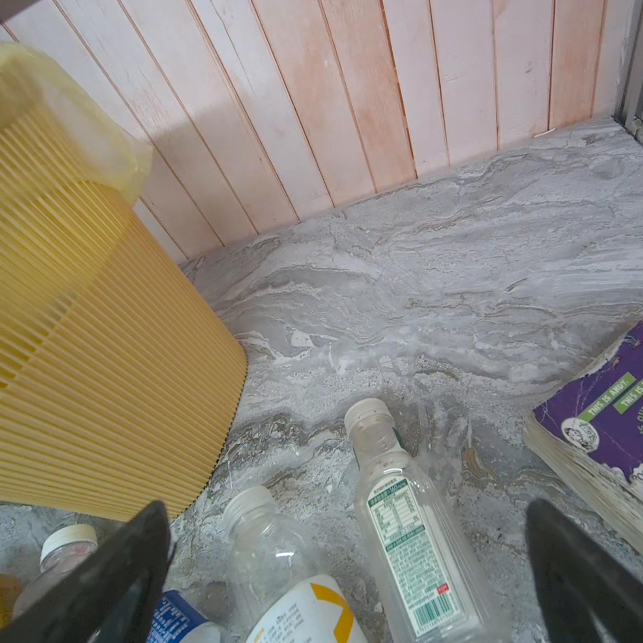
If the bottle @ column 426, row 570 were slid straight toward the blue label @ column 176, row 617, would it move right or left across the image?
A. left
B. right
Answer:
A.
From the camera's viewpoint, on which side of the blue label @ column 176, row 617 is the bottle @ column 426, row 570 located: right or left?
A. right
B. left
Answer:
A.
